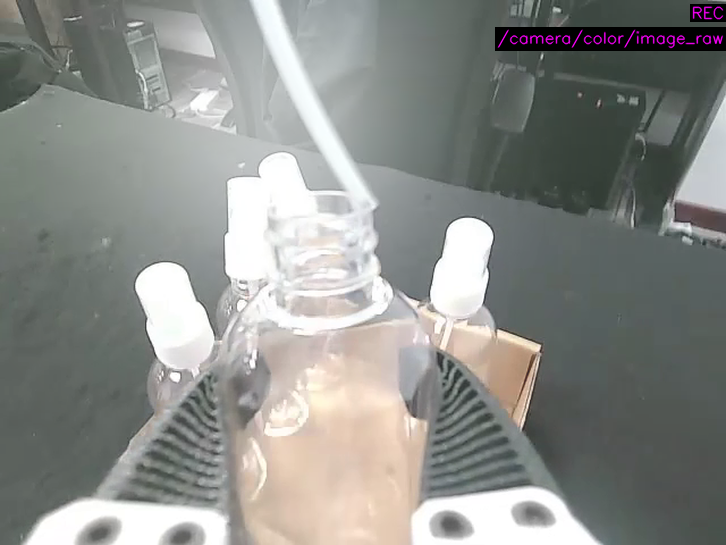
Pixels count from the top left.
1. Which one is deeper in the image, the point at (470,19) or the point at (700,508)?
the point at (470,19)
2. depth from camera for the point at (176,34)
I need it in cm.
roughly 201.6 centimeters
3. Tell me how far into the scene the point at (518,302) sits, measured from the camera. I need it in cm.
roughly 36.5 centimeters
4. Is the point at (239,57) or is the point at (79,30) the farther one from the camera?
the point at (79,30)
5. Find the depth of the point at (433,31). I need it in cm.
roughly 60.6 centimeters
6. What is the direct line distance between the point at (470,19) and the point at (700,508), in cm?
roughly 53.5 centimeters
